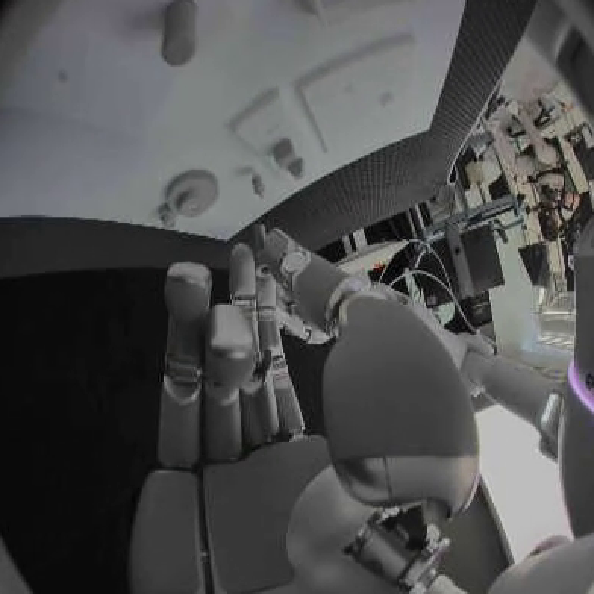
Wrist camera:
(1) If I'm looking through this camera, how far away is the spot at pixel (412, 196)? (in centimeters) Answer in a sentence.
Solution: The spot at pixel (412, 196) has a depth from the camera of 49.6 cm.
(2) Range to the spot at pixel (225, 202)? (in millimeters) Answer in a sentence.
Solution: Relative to the camera, the spot at pixel (225, 202) sits at a depth of 270 mm.
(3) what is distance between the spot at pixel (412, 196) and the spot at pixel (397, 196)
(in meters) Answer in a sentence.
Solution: A straight line from the spot at pixel (412, 196) to the spot at pixel (397, 196) would be 0.065 m long.
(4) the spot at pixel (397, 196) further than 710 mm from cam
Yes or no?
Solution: no
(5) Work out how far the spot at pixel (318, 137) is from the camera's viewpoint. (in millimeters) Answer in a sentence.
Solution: The spot at pixel (318, 137) lies at roughly 213 mm from the camera.
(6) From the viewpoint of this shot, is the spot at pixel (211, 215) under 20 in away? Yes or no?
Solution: yes
